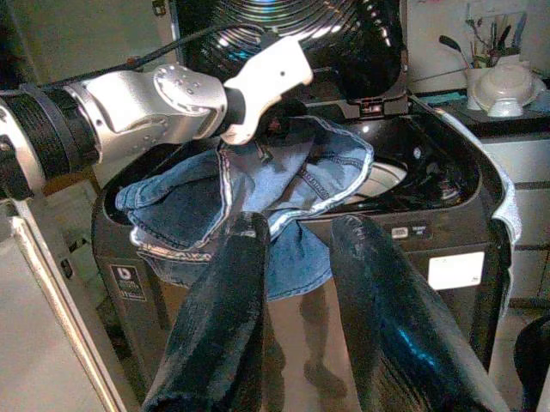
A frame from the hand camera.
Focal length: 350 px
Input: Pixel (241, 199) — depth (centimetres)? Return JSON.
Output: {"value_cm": 39.6}
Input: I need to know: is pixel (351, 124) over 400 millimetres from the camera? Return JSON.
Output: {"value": true}
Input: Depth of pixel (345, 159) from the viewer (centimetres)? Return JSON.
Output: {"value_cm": 47.0}
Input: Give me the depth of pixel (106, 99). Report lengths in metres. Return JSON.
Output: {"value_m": 0.249}
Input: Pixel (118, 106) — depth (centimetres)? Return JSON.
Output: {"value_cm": 25.0}
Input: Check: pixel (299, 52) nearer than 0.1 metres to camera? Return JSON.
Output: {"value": false}
